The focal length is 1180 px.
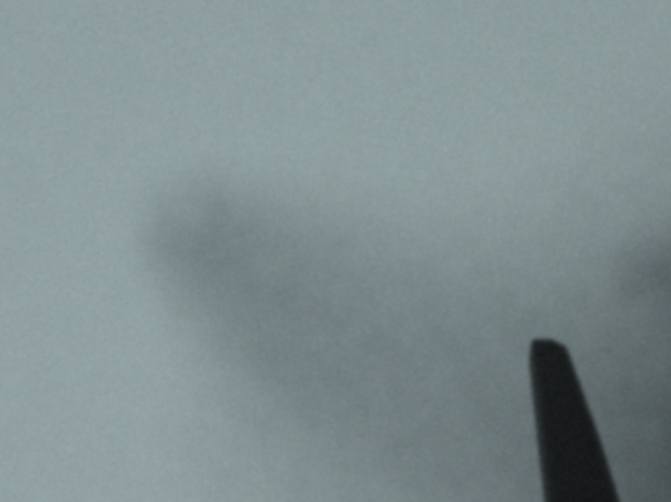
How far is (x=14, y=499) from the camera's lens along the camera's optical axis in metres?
0.18

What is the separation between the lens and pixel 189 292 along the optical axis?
0.586 ft

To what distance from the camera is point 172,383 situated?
0.18 metres

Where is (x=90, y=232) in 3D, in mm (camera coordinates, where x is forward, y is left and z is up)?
(180, 37, 3)

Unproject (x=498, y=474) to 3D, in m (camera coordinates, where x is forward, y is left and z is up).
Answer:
(0.173, -0.024, -0.033)

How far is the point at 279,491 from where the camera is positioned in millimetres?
176

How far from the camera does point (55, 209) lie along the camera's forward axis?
0.593 feet

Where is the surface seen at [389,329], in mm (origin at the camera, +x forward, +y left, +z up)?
(175, -8, -12)

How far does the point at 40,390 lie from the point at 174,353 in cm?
2.1

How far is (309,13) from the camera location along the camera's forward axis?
0.18 m

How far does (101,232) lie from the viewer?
18.0 cm

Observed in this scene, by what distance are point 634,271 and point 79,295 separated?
83mm

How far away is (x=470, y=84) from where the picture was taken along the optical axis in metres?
0.17

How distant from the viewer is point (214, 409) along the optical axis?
0.18 metres
